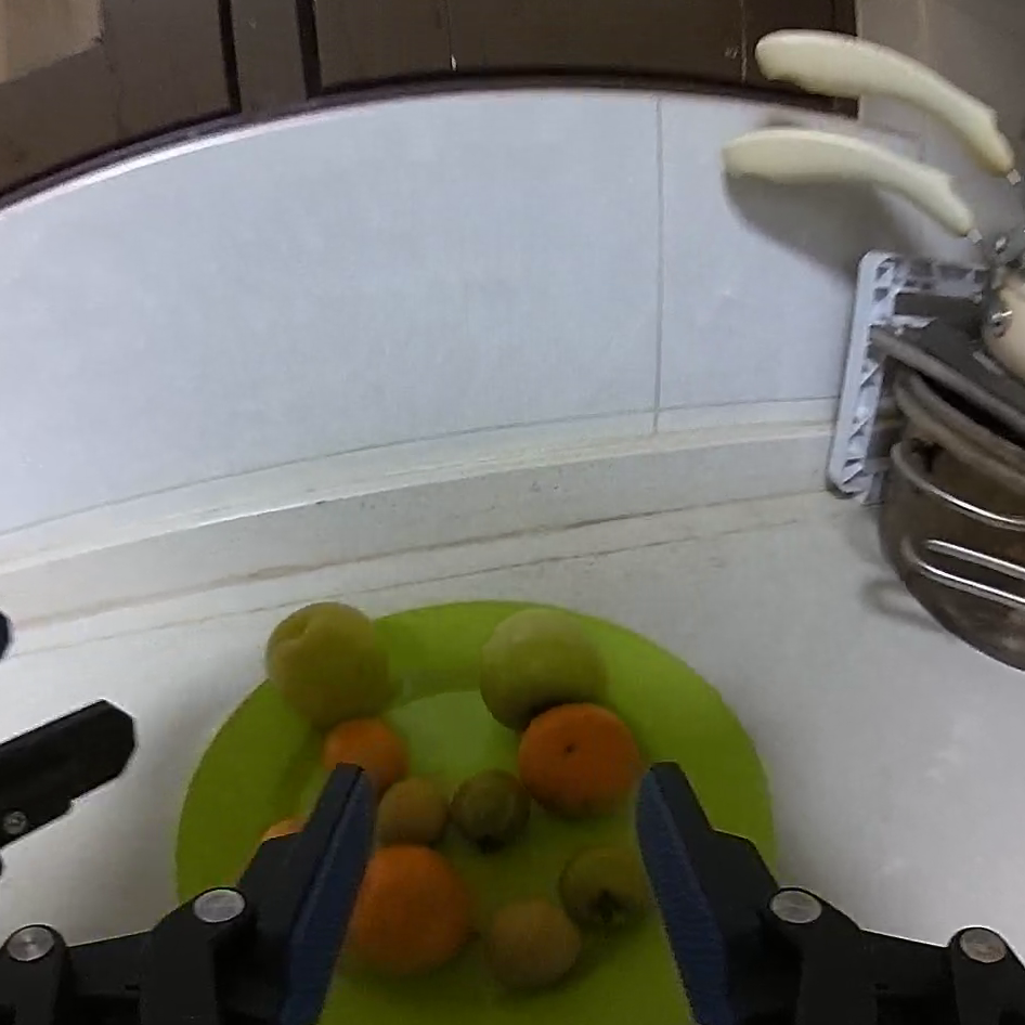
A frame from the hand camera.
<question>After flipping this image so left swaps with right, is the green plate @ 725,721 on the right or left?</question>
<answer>Left</answer>
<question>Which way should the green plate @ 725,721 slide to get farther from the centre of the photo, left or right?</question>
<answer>Right</answer>
